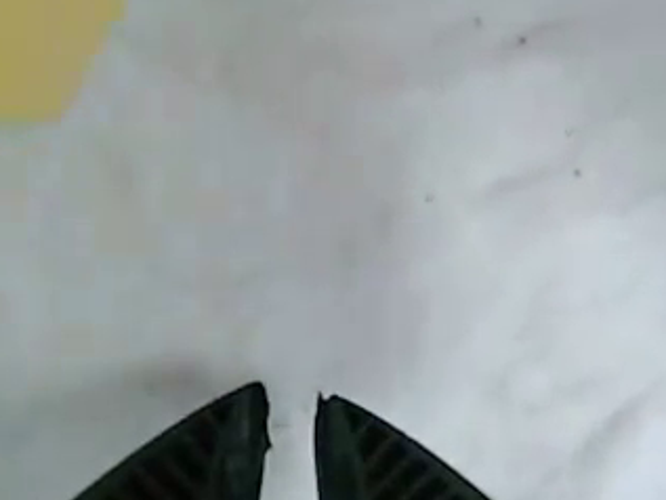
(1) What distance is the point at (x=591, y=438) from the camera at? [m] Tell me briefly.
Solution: The range from the camera to the point at (x=591, y=438) is 0.142 meters.
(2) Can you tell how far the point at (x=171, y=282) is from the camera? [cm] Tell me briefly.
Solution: Seen from the camera, the point at (x=171, y=282) lies at a depth of 14.0 centimeters.
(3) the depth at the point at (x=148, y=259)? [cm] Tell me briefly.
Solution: The point at (x=148, y=259) is at a depth of 13.9 centimeters.
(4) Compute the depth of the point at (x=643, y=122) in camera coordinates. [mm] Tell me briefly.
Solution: From where the picture was taken, the point at (x=643, y=122) is about 141 millimeters away.
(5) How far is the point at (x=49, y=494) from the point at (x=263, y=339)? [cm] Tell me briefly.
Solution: The point at (x=49, y=494) and the point at (x=263, y=339) are 4.0 centimeters apart.
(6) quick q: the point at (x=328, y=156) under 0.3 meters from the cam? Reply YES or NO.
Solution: YES
